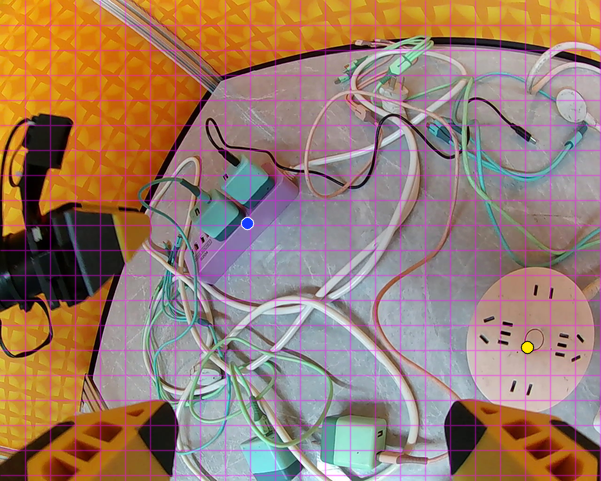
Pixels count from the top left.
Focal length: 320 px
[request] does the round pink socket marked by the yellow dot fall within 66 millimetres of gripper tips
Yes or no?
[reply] no
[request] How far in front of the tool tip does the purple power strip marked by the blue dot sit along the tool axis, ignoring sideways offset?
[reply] 262 millimetres
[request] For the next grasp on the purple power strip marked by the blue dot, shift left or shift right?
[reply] left
